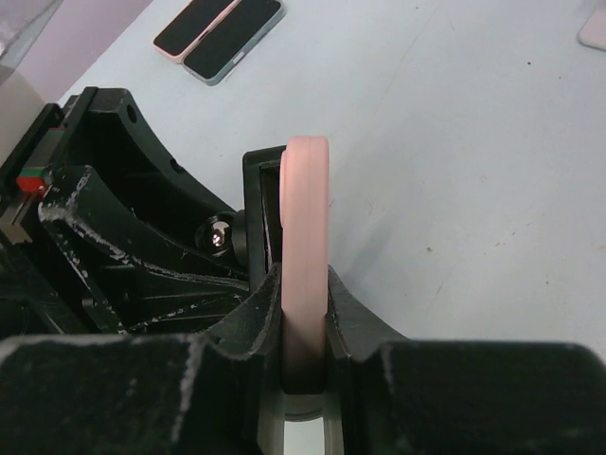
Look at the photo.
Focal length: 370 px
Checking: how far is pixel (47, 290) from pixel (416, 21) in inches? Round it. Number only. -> 18
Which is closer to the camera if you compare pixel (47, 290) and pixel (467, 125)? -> pixel (47, 290)
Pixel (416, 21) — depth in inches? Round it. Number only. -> 17
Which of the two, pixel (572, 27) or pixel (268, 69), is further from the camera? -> pixel (268, 69)
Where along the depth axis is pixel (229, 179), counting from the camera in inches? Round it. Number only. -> 17
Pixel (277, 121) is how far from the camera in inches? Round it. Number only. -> 17
